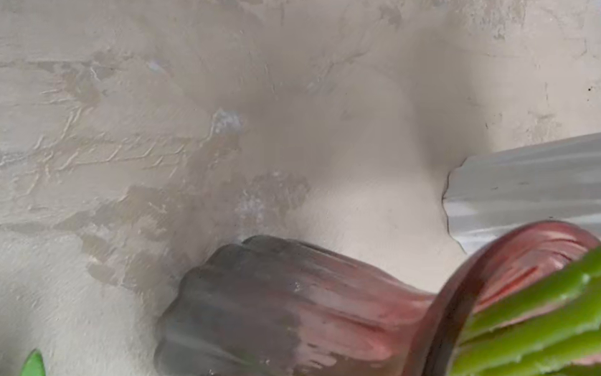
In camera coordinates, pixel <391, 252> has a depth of 34.9 cm.
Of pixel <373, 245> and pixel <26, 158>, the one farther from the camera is pixel <373, 245>.
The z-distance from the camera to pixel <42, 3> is 26.9 cm.
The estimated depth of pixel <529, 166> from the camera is 30.8 cm.
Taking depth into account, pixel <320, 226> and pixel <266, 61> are 10.5 cm apart.
